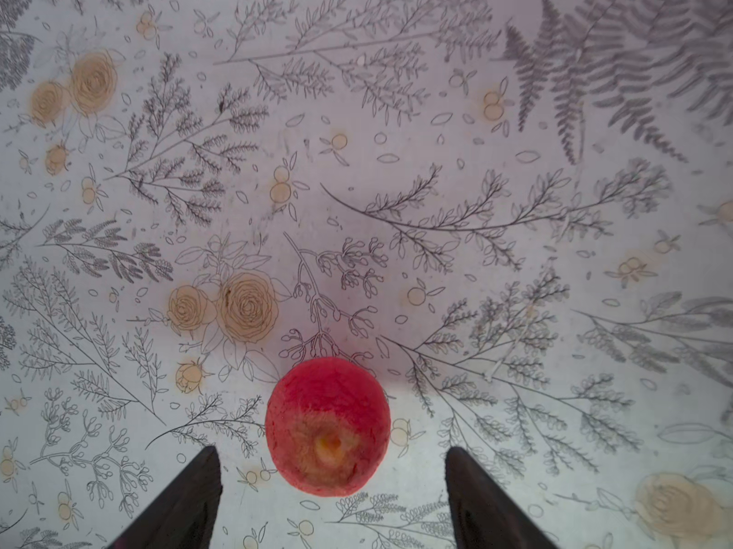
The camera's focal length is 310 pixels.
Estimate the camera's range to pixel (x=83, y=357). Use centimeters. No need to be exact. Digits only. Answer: 19
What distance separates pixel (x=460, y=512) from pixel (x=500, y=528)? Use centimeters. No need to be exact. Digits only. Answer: 2
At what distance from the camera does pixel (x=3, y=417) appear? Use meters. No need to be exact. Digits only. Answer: 0.19
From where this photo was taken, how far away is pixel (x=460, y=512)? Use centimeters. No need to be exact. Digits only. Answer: 8
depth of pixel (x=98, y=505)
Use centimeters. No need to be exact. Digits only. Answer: 18
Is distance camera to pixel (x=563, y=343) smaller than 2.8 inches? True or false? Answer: false
